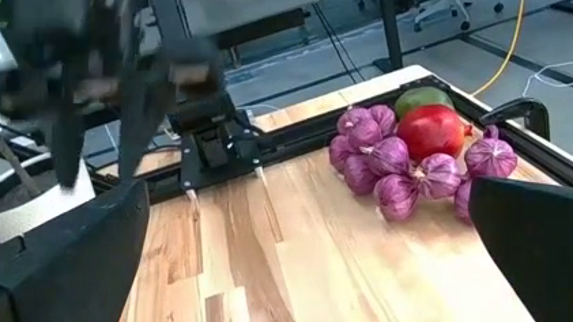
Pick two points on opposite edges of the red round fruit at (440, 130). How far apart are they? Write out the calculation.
Actual size ≈ 8.8 cm
Edges: (398, 135), (470, 128)
Size in the image = √((470 - 398)² + (135 - 128)²) = 72 px
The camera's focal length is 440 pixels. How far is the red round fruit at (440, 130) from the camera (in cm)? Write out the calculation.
Distance = focal length × actual size / size in the image = 440 × 8.8 / 72 = 53.8 cm
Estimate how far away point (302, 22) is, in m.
1.03
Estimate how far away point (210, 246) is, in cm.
54.7
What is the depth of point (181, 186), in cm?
65.3
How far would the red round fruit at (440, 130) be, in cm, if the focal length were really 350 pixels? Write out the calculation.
Distance = focal length × actual size / size in the image = 350 × 8.8 / 72 = 42.8 cm
